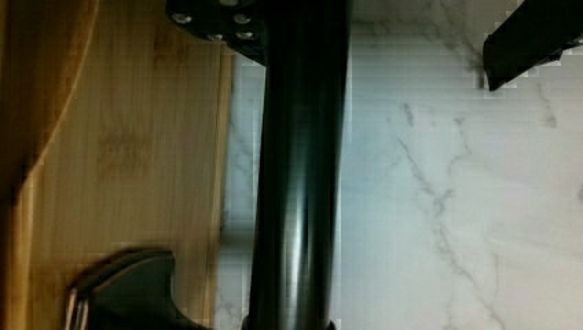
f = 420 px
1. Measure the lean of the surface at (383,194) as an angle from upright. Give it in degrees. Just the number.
90
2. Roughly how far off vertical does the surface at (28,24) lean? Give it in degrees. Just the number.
0
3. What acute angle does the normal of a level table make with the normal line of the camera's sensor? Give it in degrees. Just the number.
12
